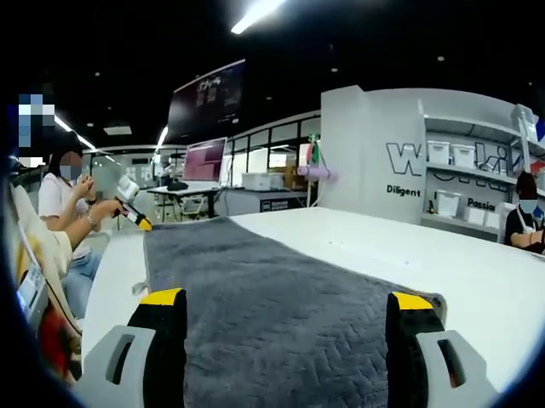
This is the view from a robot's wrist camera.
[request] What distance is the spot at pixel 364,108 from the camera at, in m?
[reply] Its depth is about 2.249 m.
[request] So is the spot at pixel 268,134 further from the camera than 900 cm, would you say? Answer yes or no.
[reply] No.
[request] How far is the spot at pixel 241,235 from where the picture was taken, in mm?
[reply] It's 496 mm away.
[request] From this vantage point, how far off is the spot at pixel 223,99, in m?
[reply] About 0.680 m.
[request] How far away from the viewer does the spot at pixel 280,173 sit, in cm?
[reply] Approximately 290.6 cm.
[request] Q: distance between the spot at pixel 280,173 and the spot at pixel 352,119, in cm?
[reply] Just about 148.3 cm.
